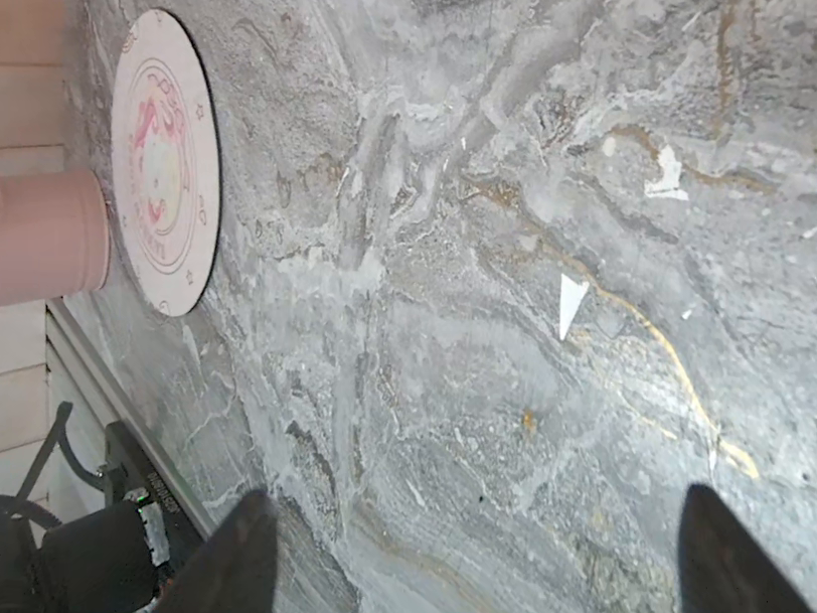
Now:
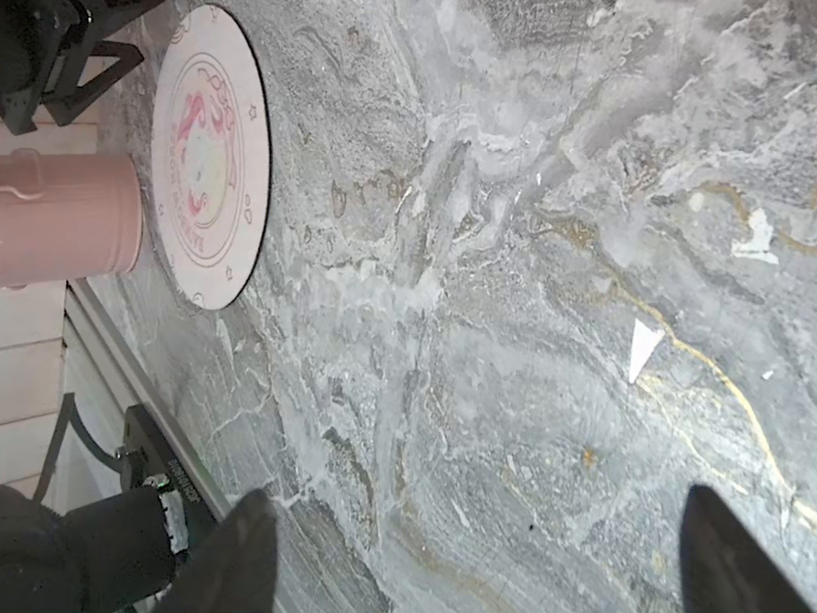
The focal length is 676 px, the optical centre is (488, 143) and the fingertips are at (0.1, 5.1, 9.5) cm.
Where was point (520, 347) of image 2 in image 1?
[458, 317]
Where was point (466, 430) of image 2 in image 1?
[415, 407]
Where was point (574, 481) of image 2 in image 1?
[516, 447]
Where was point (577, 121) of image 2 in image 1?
[494, 80]
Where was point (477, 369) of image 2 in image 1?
[421, 345]
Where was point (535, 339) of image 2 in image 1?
[472, 307]
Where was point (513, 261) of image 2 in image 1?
[446, 230]
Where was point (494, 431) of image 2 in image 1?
[440, 406]
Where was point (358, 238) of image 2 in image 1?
[304, 225]
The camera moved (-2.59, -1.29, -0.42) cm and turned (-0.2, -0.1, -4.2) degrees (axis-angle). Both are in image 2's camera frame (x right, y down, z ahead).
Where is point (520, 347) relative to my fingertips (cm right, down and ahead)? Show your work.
In image 1: (458, 317)
Lens distortion: small
Without the rotation = (458, 317) rotated by (0.2, 0.1, 4.2) degrees = (447, 312)
Parallax in x = 447 - 520 = -73 px
Pixels from centre = 447 - 488 = -41 px
Depth = (focal length * move right - pixels from centre * move ahead) / parallax = (676 * (-2.59) - (-41) * (-0.42)) / (-73) = (-1750.84 - 17.22) / (-73) = -1768.06 / (-73) = 24.2 cm
Right of the camera ~ 1.2 cm
Down from the camera ~ 6.8 cm
Offset = (right, down, depth) - fingertips = (1.2, 6.8, 24.2) - (0.1, 5.1, 9.5) = (1.1, 1.7, 14.7) cm
Is that point where the fingertips would close? no
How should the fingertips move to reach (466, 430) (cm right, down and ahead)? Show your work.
In image 1: (415, 407)
Lens distortion: small
Without the rotation = (415, 407) rotated by (0.2, 0.1, 4.2) degrees = (397, 398)
Parallax in x = 397 - 466 = -69 px
Pixels from centre = 397 - 488 = -91 px
Depth = (focal length * move right - pixels from centre * move ahead) / parallax = (676 * (-2.59) - (-91) * (-0.42)) / (-69) = (-1750.84 - 38.22) / (-69) = -1789.06 / (-69) = 25.9 cm
Right of the camera ~ -0.8 cm
Down from the camera ~ 10.3 cm
Offset = (right, down, depth) - fingertips = (-0.8, 10.3, 25.9) - (0.1, 5.1, 9.5) = (-0.9, 5.2, 16.4) cm
Is that point where the fingertips would close? no
